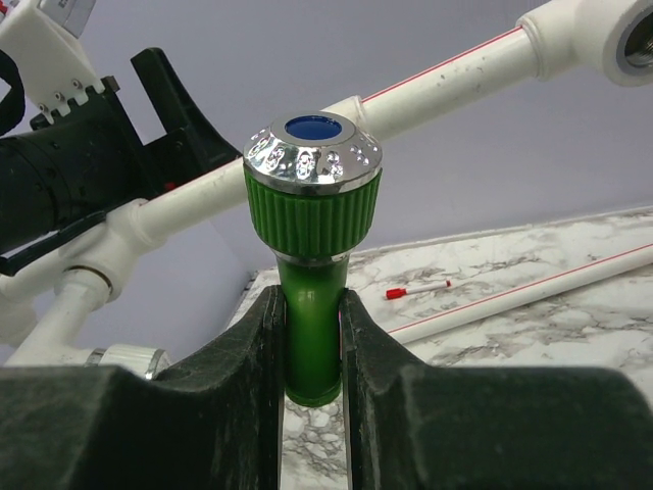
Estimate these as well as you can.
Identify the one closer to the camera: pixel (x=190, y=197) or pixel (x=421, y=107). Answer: Pixel (x=421, y=107)
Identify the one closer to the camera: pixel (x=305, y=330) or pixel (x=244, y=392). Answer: Pixel (x=244, y=392)
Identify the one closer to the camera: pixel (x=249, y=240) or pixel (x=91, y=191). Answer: Pixel (x=91, y=191)
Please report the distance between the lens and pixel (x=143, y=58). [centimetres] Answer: About 24.3 cm
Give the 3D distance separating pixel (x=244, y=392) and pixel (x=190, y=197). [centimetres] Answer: About 17.7 cm
